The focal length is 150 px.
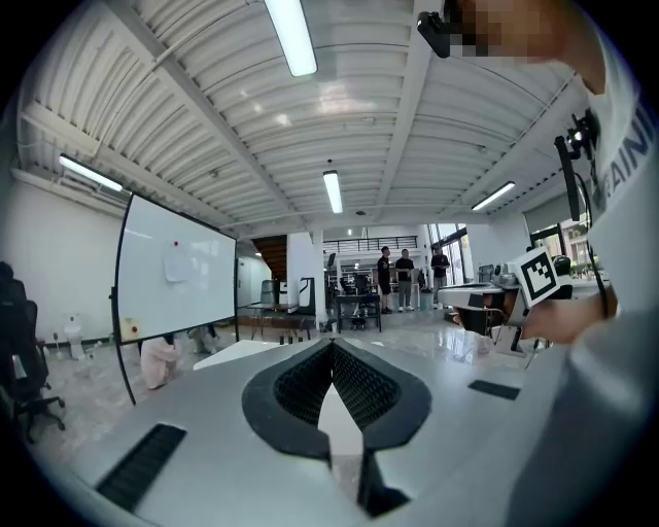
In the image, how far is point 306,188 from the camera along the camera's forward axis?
8.967ft

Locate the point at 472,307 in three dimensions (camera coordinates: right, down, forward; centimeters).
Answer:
(21.5, 6.8, 18.2)

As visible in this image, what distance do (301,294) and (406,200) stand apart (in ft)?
12.216

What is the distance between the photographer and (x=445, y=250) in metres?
5.539

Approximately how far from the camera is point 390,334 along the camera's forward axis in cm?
313.7

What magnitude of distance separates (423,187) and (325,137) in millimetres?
2191

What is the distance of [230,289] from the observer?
1.536 m

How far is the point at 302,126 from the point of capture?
1413 millimetres

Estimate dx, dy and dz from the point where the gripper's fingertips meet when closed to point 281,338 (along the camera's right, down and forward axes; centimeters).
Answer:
(-51.3, 73.2, 136.7)

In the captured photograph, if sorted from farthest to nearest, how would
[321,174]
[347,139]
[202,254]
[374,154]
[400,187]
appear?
[400,187] → [321,174] → [374,154] → [347,139] → [202,254]

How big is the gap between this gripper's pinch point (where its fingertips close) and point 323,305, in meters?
3.927

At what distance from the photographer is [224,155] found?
1.662 metres

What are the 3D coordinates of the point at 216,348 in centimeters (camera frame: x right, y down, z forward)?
(-213.2, 161.6, 230.9)

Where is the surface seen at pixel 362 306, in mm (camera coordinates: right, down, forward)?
(840, 1128, 3870)

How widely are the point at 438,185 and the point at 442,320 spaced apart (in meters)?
3.331

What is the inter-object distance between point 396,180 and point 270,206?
2698 millimetres

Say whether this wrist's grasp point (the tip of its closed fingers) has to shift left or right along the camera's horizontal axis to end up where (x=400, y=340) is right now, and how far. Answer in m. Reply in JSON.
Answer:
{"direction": "right", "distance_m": 1.359}

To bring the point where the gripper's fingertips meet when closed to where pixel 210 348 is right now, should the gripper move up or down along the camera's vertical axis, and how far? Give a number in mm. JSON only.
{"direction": "down", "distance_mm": 1468}

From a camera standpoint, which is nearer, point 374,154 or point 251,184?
point 374,154

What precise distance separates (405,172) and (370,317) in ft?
10.058

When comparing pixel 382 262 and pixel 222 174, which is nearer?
pixel 222 174

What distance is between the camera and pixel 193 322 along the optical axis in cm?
97.2

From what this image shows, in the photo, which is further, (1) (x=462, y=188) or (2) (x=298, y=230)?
(2) (x=298, y=230)

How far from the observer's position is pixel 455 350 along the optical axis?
1863 mm

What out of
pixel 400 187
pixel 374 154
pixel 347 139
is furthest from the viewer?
pixel 400 187

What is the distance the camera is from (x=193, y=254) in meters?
1.049

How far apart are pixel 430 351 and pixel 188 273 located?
323.2 centimetres
